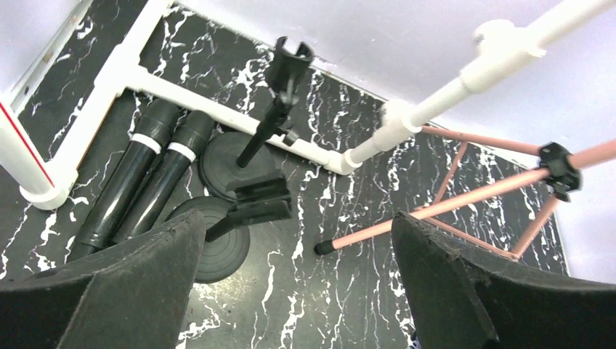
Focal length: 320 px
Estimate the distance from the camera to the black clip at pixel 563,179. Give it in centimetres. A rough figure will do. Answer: 37
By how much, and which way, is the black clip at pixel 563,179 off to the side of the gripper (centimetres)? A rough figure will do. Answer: 31 right
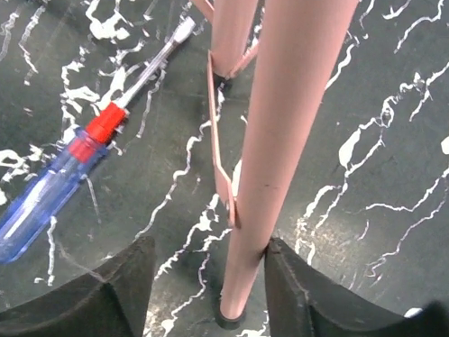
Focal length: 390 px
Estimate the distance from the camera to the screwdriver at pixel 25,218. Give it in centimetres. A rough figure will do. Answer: 23
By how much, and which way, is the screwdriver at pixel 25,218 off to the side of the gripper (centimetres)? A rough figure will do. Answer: 11 left
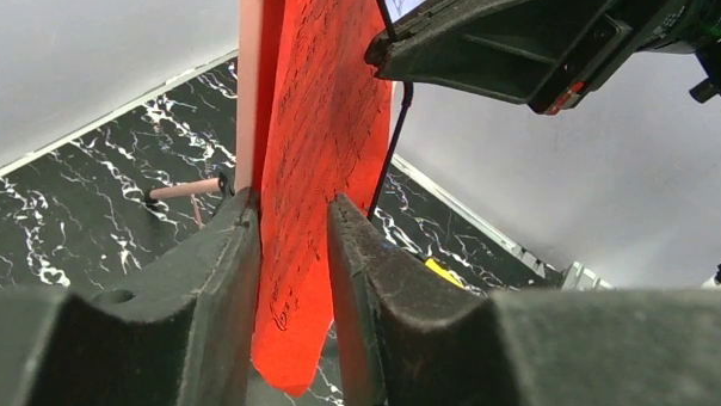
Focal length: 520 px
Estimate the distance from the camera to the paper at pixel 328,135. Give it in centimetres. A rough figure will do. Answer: 20
